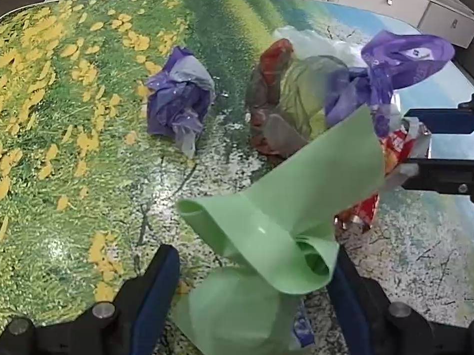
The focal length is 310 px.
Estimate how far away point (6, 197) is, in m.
0.12
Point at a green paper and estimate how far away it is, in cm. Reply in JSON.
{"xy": [274, 229], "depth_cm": 9.5}
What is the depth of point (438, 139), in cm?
22.5
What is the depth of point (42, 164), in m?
0.14
